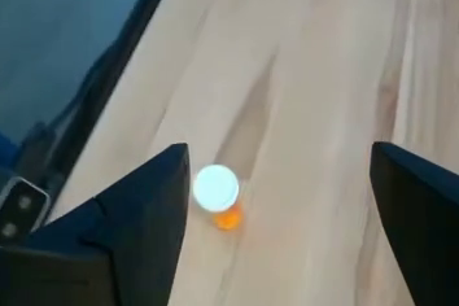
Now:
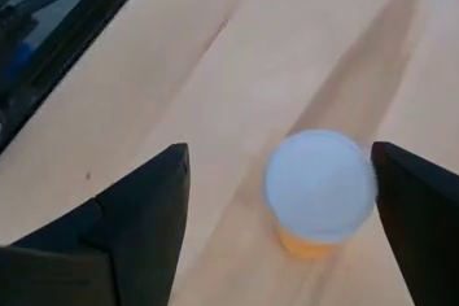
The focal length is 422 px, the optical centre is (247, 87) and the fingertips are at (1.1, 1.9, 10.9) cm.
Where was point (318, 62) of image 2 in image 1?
[219, 127]
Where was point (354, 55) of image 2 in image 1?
[238, 120]
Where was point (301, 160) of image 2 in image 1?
[208, 179]
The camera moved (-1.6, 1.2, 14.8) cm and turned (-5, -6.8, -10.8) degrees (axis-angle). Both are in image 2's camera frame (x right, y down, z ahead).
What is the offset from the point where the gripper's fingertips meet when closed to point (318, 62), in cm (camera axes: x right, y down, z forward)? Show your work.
In image 1: (219, 127)
Lens distortion: small
With the camera's turn undone = (219, 127) rotated by (5, 6.8, 10.8) degrees = (265, 89)
Disparity in x = 265 - 318 = -53 px
Pixels from centre = 265 - 247 = 18 px
Depth = (focal length * move right - pixels from centre * move ahead) / disparity = (422 * (-1.6) - 18 * 14.8) / (-53) = (-675.2 - 266.4) / (-53) = -941.6 / (-53) = 17.8 cm
Right of the camera = (x - centre x) * depth / focal length = (318 - 247) * 17.8 / 422 = 3.0 cm
Down from the camera = (y - centre y) * depth / focal length = (62 - 87) * 17.8 / 422 = -1.1 cm
From the fingertips = (right, down, depth) - fingertips = (3.0, -1.1, 17.8) - (1.1, 1.9, 10.9) = (1.9, -3.0, 6.9) cm
Is that point where the fingertips would close? no
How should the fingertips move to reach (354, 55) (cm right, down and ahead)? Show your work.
In image 1: (238, 120)
Lens distortion: small
With the camera's turn undone = (238, 120) rotated by (5, 6.8, 10.8) degrees = (285, 86)
Disparity in x = 285 - 354 = -69 px
Pixels from centre = 285 - 247 = 38 px
Depth = (focal length * move right - pixels from centre * move ahead) / disparity = (422 * (-1.6) - 38 * 14.8) / (-69) = (-675.2 - 562.4) / (-69) = -1237.6 / (-69) = 17.9 cm
Right of the camera = (x - centre x) * depth / focal length = (354 - 247) * 17.9 / 422 = 4.5 cm
Down from the camera = (y - centre y) * depth / focal length = (55 - 87) * 17.9 / 422 = -1.4 cm
From the fingertips = (right, down, depth) - fingertips = (4.5, -1.4, 17.9) - (1.1, 1.9, 10.9) = (3.4, -3.3, 7.0) cm
Is that point where the fingertips would close? no
